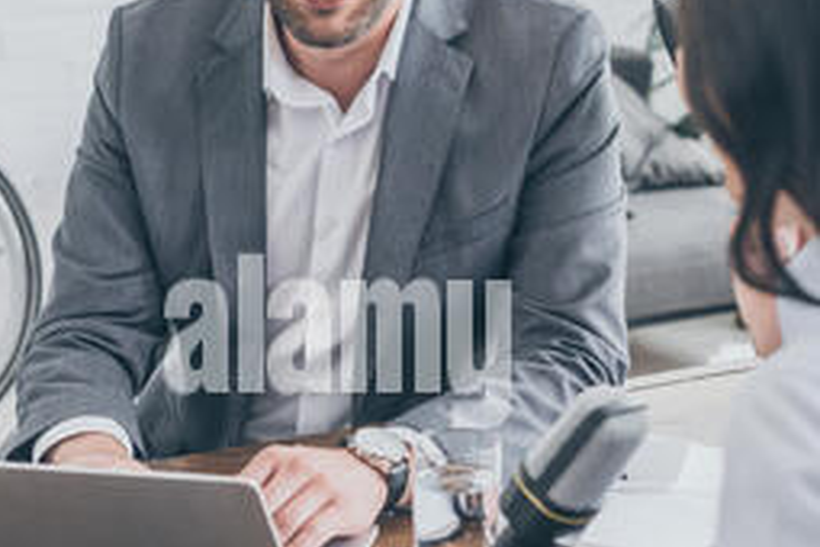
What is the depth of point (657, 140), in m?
3.566
